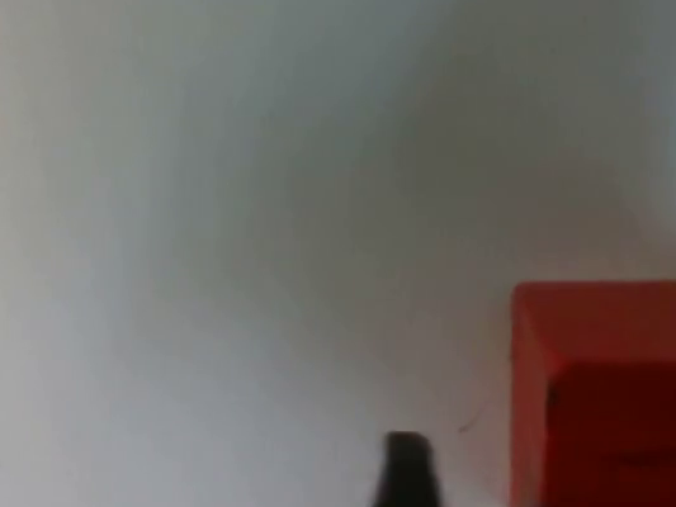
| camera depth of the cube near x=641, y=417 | 10.3 centimeters |
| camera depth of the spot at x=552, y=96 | 14.8 centimeters |
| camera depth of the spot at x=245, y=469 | 16.9 centimeters |
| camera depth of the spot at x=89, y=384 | 17.1 centimeters |
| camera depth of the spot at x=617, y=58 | 14.6 centimeters |
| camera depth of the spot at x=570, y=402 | 10.5 centimeters |
